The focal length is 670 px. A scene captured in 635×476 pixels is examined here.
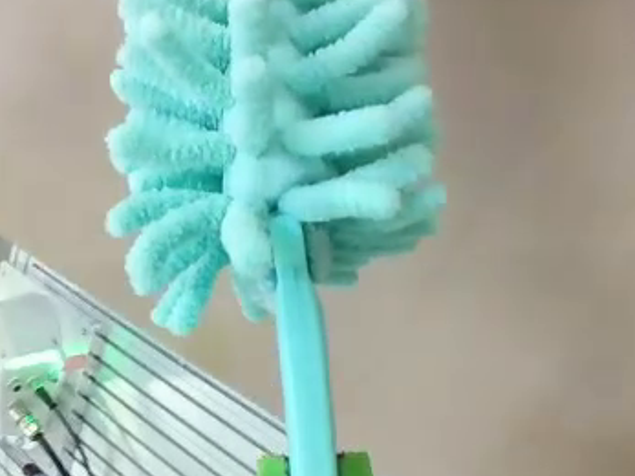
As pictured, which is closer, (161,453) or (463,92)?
(463,92)

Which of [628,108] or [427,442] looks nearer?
[628,108]

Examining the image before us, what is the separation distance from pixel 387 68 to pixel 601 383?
0.927 feet

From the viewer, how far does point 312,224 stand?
0.146 metres

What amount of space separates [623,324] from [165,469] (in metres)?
0.528

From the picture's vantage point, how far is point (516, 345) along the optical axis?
1.263 feet

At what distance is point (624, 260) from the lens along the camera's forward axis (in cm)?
35.6

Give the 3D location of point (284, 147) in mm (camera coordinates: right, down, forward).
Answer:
(-7, -19, 141)

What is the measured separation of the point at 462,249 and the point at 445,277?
0.066 feet

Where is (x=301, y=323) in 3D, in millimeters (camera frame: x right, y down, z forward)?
(-3, 17, 135)

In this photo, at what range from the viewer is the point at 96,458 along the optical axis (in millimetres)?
750

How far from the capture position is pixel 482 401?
0.393 m

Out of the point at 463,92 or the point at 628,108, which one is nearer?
the point at 628,108

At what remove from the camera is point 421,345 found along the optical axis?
41.7 centimetres

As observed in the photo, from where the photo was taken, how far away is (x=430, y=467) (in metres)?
0.406

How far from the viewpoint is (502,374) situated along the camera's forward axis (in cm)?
38.8

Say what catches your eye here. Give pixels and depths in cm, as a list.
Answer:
- thin handle (301, 392): 12.9 cm

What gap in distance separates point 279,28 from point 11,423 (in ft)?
2.597
